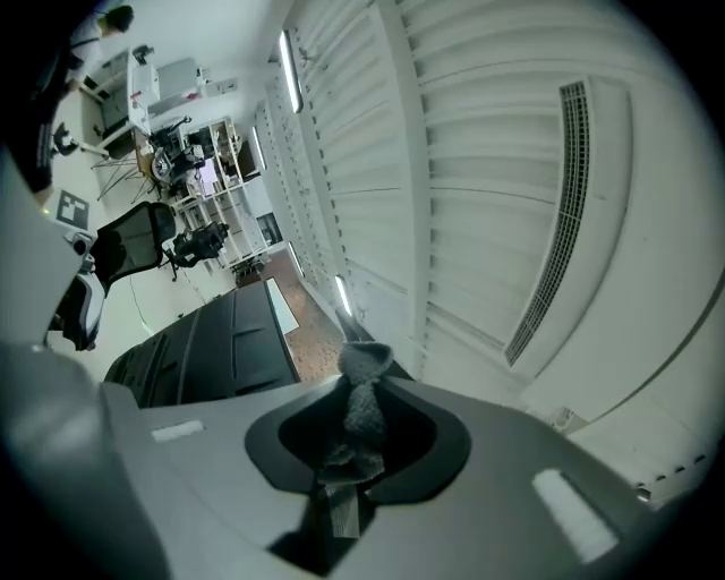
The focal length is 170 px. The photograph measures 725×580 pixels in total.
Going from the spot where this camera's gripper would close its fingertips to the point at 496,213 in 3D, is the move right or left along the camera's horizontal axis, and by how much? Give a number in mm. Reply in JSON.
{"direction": "right", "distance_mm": 798}

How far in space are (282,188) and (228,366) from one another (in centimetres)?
548.4

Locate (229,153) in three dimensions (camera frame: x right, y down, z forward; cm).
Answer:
(-363.3, -371.7, 314.7)

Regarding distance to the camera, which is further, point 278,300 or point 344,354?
point 278,300

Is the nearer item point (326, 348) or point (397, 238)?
point (397, 238)

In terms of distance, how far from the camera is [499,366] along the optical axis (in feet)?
3.93

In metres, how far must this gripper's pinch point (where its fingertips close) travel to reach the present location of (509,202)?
1.17

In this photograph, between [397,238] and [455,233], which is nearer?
[455,233]

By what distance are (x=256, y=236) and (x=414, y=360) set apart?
5.17 metres

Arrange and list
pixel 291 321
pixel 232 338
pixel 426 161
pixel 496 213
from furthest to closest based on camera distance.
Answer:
pixel 291 321 → pixel 426 161 → pixel 496 213 → pixel 232 338

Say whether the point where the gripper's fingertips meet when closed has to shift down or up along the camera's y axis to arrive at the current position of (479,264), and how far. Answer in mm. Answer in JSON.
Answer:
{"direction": "up", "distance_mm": 237}

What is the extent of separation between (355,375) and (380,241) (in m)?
1.95

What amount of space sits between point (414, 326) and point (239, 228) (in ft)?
16.89

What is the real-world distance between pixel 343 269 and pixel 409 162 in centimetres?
229.1

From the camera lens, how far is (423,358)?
2256 millimetres

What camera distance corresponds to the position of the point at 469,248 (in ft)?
3.56

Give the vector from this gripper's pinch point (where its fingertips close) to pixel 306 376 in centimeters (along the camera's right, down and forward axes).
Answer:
(-111.8, 164.1, 295.6)

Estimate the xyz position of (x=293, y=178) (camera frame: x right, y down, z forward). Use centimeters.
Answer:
(-154.7, -249.4, 324.2)

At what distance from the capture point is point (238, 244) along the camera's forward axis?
4.21 m

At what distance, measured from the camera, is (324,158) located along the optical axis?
6.662 feet

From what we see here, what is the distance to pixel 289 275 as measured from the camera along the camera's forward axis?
5375mm

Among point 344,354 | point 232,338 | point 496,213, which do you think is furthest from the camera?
point 496,213

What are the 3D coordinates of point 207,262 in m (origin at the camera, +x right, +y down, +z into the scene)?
(-4.255, -0.776, 3.683)

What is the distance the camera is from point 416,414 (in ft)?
0.21

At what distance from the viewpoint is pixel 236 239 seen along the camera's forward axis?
413.5 cm

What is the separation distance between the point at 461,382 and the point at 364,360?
7.462 ft

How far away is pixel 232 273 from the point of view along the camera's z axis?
4615mm
